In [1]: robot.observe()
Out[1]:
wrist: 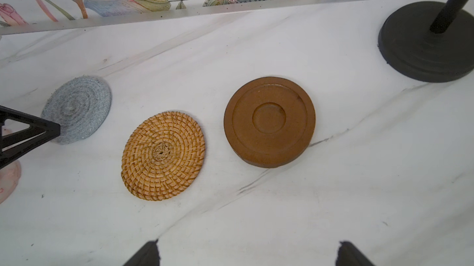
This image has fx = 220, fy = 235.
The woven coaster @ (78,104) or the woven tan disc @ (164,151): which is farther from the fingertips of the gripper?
woven coaster
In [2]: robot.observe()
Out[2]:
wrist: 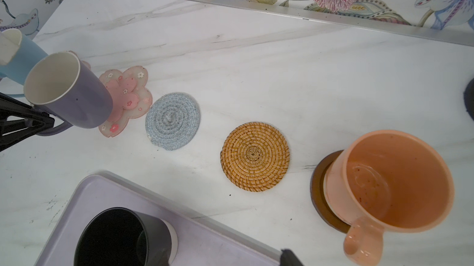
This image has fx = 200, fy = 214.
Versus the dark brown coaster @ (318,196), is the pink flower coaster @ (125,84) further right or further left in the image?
left
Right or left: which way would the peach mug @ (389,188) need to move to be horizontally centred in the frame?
left
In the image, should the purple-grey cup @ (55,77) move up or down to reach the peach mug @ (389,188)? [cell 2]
down
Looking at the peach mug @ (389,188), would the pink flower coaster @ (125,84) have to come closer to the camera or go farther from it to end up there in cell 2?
closer
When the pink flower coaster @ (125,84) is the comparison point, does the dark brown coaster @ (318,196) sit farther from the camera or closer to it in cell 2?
closer
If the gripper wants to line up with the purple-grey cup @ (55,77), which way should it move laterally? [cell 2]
left
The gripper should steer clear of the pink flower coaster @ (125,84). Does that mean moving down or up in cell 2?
down
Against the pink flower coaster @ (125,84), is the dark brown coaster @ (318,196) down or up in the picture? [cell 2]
down
